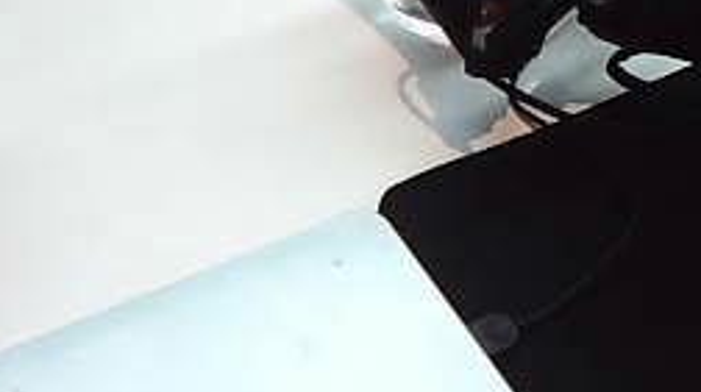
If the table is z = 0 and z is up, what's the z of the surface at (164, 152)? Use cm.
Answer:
0.0
